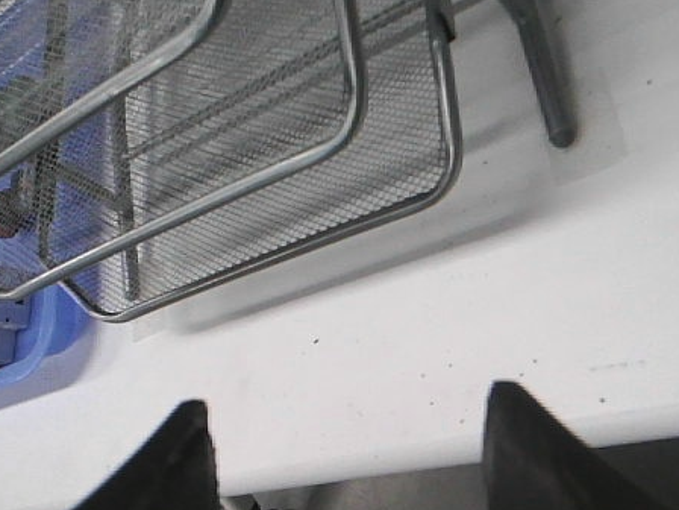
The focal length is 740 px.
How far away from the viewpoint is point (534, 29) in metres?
0.31

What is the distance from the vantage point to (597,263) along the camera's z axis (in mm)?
283

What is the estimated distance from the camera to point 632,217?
27.8 cm

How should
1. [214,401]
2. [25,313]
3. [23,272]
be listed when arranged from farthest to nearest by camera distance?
1. [25,313]
2. [214,401]
3. [23,272]

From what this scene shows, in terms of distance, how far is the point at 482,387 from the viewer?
0.990ft

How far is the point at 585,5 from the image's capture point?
31.2 cm

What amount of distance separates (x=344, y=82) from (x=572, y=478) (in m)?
0.17

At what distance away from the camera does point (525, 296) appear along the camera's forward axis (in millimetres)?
298

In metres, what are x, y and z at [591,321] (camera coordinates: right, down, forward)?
(0.094, 0.024, 0.279)

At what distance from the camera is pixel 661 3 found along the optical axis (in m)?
0.29

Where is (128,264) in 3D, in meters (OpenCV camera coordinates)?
(-0.122, 0.006, 0.431)

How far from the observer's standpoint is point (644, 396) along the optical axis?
26.1cm

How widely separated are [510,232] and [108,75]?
0.17m

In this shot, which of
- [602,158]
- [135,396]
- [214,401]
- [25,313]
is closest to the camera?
[602,158]

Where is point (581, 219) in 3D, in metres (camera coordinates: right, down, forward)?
(0.094, -0.014, 0.291)

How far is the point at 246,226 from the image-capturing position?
0.41 m

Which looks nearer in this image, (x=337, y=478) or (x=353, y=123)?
(x=353, y=123)

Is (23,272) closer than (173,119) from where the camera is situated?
Yes

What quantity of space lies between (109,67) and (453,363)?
177 mm

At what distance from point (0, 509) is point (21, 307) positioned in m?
0.14

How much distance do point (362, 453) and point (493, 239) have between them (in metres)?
0.11

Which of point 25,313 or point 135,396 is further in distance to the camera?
point 25,313

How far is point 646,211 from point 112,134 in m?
0.33
